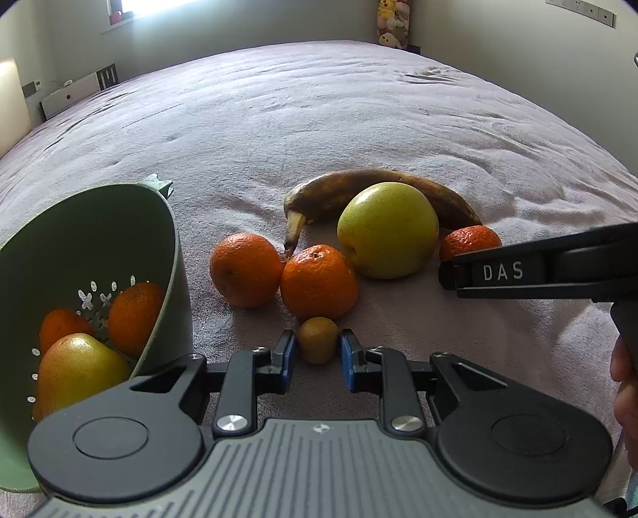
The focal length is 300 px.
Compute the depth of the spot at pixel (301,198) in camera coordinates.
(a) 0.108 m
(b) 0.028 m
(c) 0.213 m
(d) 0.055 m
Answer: (c)
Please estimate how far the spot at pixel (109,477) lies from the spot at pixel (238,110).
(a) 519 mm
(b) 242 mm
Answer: (a)
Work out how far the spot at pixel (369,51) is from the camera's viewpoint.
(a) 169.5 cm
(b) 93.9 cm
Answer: (b)
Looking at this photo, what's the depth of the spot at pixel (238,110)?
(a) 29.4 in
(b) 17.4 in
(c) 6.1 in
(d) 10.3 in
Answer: (b)
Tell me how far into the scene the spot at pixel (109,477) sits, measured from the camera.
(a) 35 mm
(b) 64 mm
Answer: (a)
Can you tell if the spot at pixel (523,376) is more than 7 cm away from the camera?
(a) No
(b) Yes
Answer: (b)
